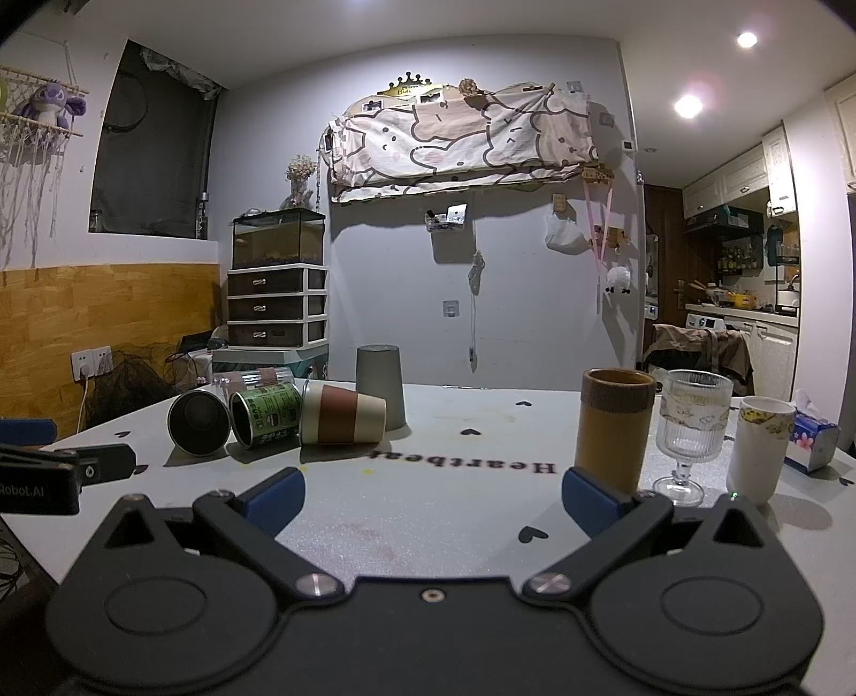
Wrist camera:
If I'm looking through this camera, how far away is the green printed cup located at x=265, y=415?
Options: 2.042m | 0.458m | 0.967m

0.458m

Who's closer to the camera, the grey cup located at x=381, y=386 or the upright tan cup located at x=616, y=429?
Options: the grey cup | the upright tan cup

the upright tan cup

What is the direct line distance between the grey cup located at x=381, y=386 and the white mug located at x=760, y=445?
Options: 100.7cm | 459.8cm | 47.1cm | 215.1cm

47.1cm

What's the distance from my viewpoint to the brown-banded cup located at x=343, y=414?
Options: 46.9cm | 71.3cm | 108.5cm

46.9cm

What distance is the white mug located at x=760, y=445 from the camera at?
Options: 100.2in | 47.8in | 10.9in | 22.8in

10.9in

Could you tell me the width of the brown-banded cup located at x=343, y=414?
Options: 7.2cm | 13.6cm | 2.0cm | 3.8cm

7.2cm

